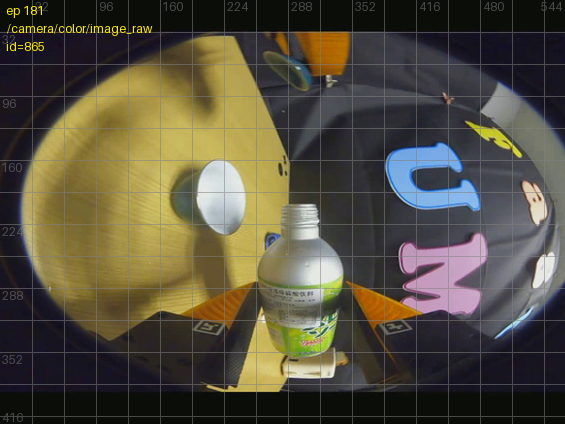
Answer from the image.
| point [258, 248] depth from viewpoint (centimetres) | 36.4 |
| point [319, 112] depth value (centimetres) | 57.3 |
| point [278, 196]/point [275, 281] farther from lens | point [278, 196] |
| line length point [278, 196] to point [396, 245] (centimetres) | 37.9 |
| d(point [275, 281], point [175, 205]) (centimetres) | 13.2 |
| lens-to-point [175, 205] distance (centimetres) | 15.7 |
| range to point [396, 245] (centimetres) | 40.6 |
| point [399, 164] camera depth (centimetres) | 46.2 |
